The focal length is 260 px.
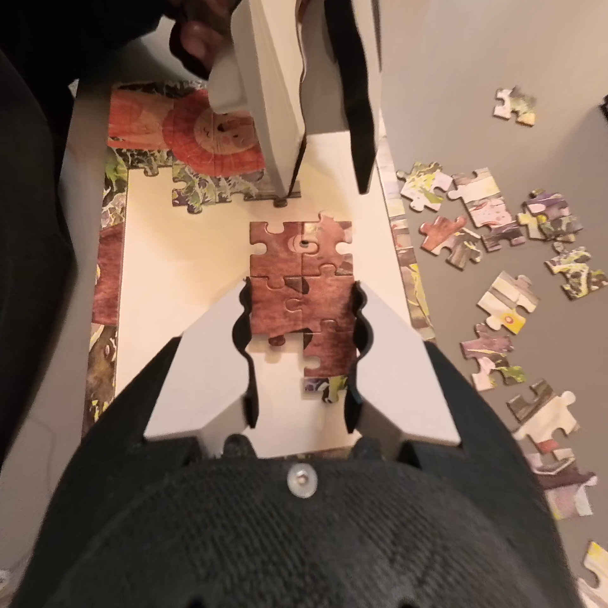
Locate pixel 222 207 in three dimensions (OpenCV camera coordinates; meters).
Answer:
(-0.059, -0.070, 0.185)

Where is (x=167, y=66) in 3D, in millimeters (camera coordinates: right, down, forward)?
(-115, -200, 215)

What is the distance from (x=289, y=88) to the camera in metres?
0.101

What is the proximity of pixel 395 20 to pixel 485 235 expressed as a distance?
230 mm

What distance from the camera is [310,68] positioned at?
0.154 metres

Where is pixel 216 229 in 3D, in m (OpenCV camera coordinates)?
(-0.062, -0.053, 0.180)

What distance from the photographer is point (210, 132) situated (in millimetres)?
200

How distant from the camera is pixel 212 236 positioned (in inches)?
7.03

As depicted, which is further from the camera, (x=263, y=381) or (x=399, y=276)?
(x=399, y=276)

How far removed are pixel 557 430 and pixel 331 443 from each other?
139 millimetres

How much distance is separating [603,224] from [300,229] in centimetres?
23.5

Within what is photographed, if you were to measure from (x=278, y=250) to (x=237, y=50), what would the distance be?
0.287 feet

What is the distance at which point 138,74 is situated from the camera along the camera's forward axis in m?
0.211

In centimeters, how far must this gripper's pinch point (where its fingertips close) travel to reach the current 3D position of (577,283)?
19.6

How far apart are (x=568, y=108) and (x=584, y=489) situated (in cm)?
29.7

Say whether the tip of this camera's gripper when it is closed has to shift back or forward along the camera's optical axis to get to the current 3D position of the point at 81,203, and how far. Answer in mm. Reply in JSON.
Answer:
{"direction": "forward", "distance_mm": 28}

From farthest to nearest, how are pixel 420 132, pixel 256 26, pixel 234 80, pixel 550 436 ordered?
1. pixel 420 132
2. pixel 550 436
3. pixel 234 80
4. pixel 256 26

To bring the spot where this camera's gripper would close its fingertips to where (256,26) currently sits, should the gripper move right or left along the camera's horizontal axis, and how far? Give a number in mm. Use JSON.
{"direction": "left", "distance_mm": 17}

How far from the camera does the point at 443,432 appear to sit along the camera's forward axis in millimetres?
62

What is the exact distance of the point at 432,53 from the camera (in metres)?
0.234

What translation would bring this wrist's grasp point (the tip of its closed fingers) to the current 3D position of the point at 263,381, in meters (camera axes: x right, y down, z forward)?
(-0.024, 0.062, 0.003)

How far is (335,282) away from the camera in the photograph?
0.154m

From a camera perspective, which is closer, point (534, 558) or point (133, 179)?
point (534, 558)

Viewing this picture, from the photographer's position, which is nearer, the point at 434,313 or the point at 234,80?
the point at 234,80

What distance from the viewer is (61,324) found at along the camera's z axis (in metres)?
0.159

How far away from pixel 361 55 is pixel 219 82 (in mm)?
76

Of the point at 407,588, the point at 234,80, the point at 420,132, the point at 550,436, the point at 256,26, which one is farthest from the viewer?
the point at 420,132
